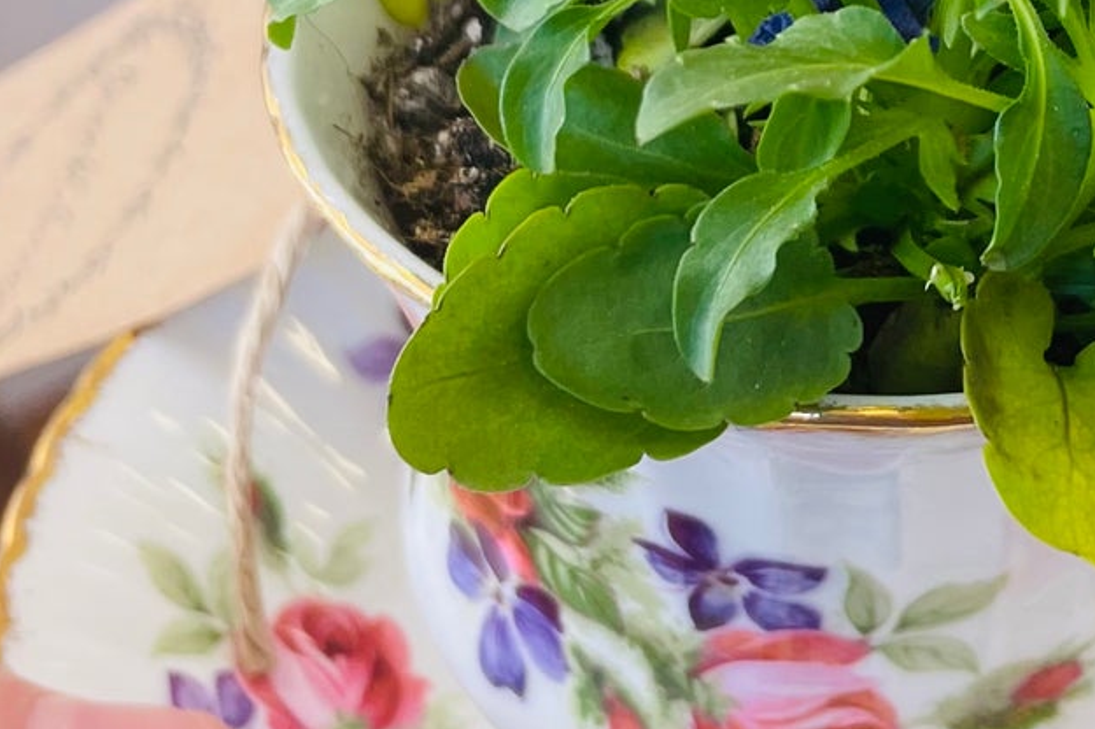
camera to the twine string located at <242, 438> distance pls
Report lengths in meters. 0.317 m
